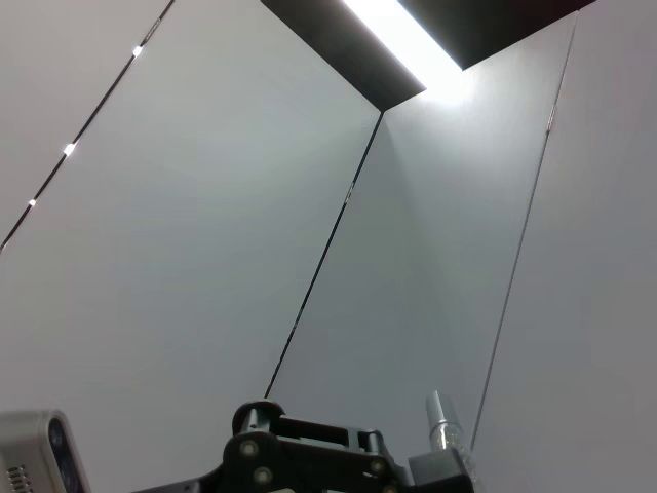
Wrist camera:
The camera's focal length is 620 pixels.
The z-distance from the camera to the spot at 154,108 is 94.7 cm.
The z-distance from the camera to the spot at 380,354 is 78.8 cm.
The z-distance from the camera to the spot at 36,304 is 76.8 cm.
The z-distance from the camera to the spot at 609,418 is 49.9 cm.
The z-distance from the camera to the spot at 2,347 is 72.7 cm.
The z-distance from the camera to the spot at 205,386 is 87.1 cm.
